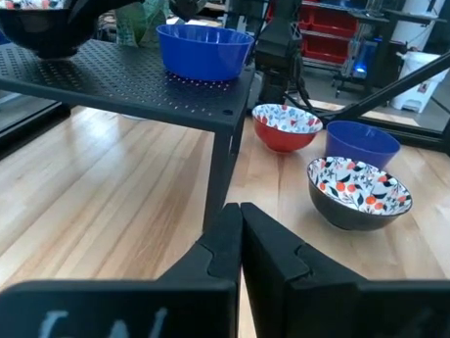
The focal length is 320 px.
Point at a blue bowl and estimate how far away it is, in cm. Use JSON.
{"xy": [204, 50], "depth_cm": 34.5}
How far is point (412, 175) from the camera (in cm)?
53.2
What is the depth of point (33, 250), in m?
0.30
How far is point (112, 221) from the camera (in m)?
0.35
